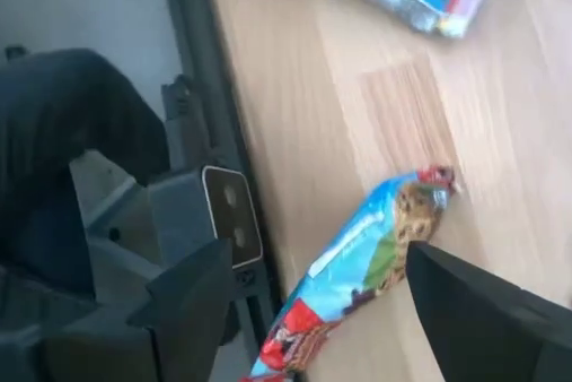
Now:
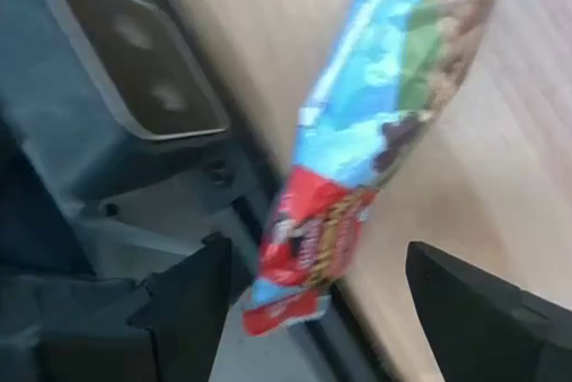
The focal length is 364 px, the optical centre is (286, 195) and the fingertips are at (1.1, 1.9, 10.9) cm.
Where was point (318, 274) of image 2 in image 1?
[292, 365]
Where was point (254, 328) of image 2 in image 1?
out of view
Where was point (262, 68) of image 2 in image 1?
[291, 224]
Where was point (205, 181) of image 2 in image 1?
[236, 279]
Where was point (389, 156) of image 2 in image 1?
[352, 309]
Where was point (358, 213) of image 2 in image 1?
[325, 332]
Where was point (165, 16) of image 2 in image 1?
[247, 184]
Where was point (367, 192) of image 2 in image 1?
[334, 324]
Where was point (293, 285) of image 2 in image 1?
[276, 369]
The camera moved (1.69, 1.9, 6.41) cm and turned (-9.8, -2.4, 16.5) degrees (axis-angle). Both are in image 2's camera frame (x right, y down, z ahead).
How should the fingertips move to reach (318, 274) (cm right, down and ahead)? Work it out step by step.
Same point in image 1: (292, 365)
Lens distortion: small
With the camera's turn undone = (292, 365) rotated by (9.8, 2.4, -16.5) degrees = (343, 285)
Parallax in x = 343 − 318 = 25 px
Pixels from centre = 343 − 286 = 57 px
Depth = (focal length × move right − pixels from centre × move ahead) / parallax = (364 × 1.69 − 57 × 6.41) / 25 = (615.16 − 365.37) / 25 = 249.79 / 25 = 10.0 cm
Right of the camera = (x − centre x) × depth / focal length = (318 − 286) × 10.0 / 364 = 0.9 cm
Down from the camera = (y − centre y) × depth / focal length = (274 − 195) × 10.0 / 364 = 2.2 cm
From the fingertips = (right, down, depth) − fingertips = (0.9, 2.2, 10.0) − (1.1, 1.9, 10.9) = (-0.2, 0.3, -0.9) cm
Would closing now pinch that exact spot? yes
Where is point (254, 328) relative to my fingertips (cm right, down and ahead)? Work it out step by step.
Same point in image 1: out of view, so can't triangulate
Estimated depth ≈ 9.2 cm
Right of the camera = (x − centre x) × depth / focal length = (254 − 286) × 9.2 / 364 = -0.8 cm
Down from the camera = (y − centre y) × depth / focal length = (328 − 195) × 9.2 / 364 = 3.4 cm
From the fingertips = (right, down, depth) − fingertips = (-0.8, 3.4, 9.2) − (1.1, 1.9, 10.9) = (-1.9, 1.5, -1.7) cm
Would closing now pinch that exact spot? yes
